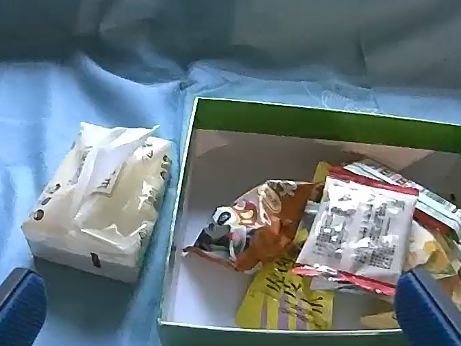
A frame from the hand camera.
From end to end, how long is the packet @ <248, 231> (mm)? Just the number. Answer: 93
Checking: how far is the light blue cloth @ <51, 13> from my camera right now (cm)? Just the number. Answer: 51
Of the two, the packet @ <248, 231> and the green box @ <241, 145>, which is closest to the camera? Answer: packet
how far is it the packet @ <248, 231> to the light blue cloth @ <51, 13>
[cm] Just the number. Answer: 42
